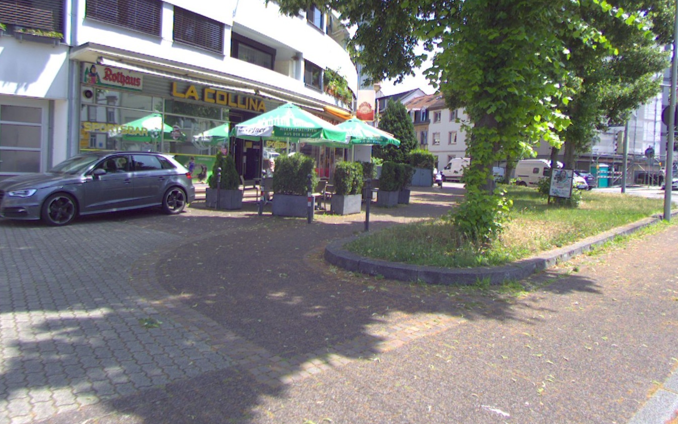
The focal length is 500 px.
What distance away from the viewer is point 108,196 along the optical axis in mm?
9847

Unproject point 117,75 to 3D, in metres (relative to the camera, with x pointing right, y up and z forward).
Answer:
(-5.90, 3.50, 12.72)

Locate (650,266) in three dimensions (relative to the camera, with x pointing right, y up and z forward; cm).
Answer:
(449, -73, 761)

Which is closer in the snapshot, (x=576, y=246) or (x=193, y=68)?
(x=576, y=246)

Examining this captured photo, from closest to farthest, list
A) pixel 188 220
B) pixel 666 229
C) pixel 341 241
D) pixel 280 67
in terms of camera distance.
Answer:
1. pixel 341 241
2. pixel 188 220
3. pixel 666 229
4. pixel 280 67

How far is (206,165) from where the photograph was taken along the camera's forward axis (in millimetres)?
15782

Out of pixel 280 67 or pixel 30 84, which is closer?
pixel 30 84

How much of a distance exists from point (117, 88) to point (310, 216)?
20.7ft

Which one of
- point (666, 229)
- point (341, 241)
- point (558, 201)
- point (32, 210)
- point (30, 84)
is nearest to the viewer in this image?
point (341, 241)

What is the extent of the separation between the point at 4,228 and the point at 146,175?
294cm

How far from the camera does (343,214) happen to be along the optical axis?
41.6 feet

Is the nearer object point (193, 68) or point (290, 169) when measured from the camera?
point (290, 169)

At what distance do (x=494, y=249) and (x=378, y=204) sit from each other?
850cm

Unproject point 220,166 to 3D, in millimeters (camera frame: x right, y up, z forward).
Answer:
(-3134, 1145, 12863)

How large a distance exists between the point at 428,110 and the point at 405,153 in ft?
134

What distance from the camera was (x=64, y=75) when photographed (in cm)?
1171

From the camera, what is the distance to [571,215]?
12510 millimetres

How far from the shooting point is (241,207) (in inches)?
508

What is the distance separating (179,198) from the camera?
11478 mm

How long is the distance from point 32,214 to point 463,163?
7.64 meters

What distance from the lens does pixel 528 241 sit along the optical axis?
25.4 ft

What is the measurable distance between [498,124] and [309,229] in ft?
12.9

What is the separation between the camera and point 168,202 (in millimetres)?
11060
